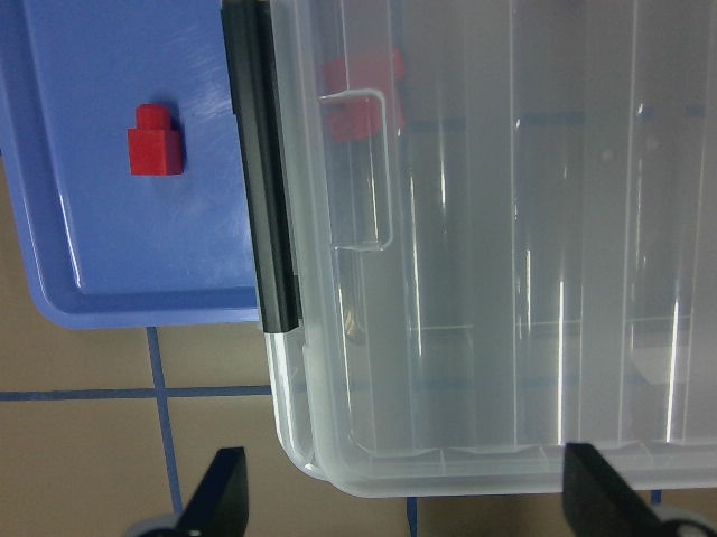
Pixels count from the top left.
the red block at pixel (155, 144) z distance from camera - 42.0 cm
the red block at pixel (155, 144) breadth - 4.1 cm
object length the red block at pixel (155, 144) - 5.8 cm
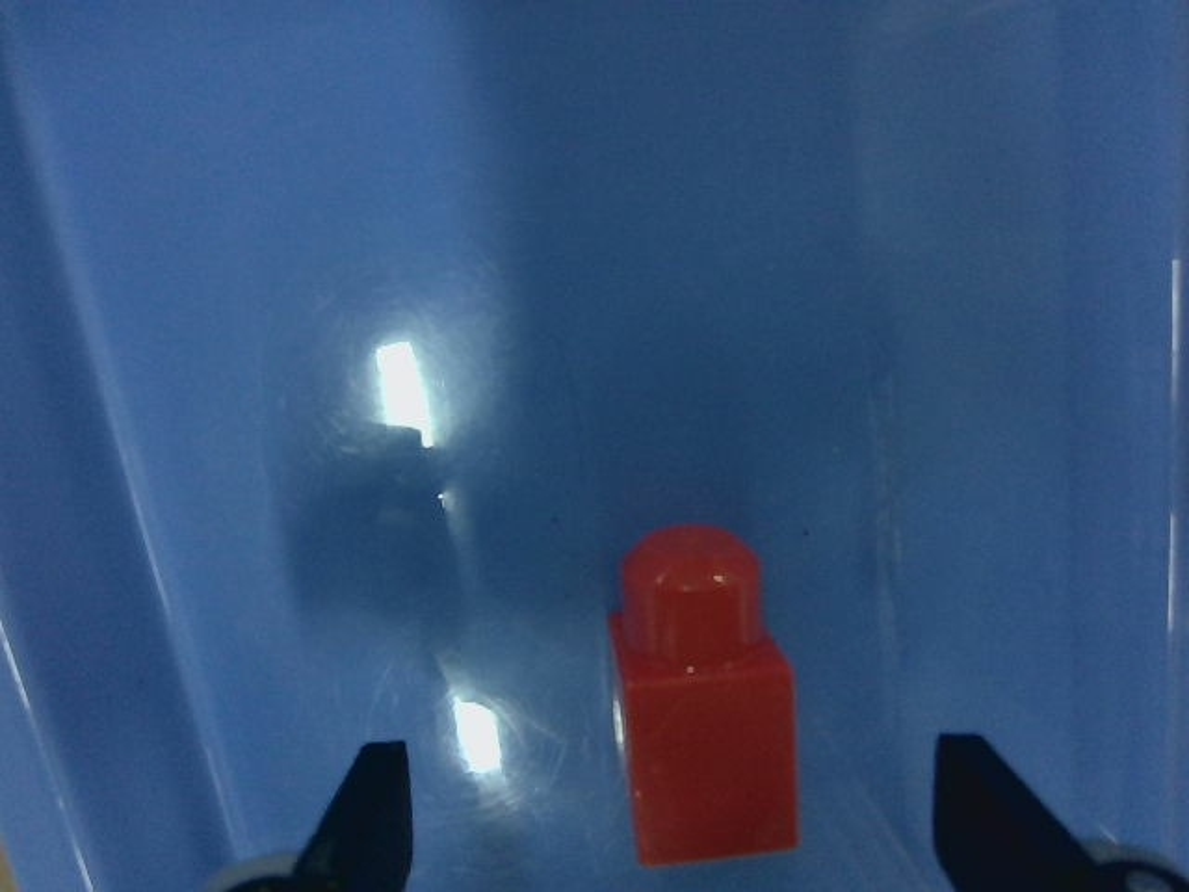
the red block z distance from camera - 15.9 cm
